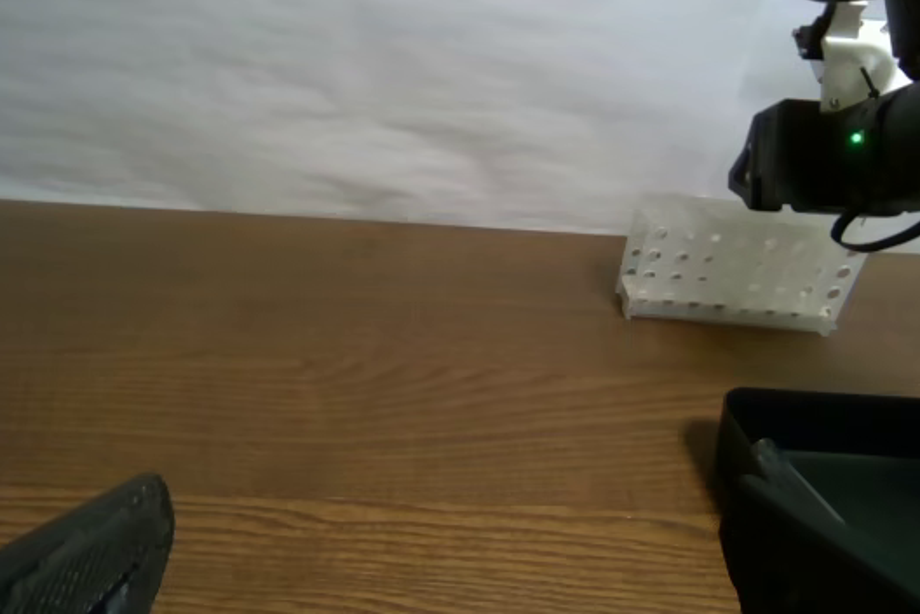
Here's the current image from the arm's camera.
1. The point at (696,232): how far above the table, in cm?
8.2cm
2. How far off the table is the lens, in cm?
25.3cm
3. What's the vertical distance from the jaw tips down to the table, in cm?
17.3cm
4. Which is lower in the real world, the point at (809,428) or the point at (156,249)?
the point at (156,249)
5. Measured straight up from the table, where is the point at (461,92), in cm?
14.1cm
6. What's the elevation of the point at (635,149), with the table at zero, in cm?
9.6cm
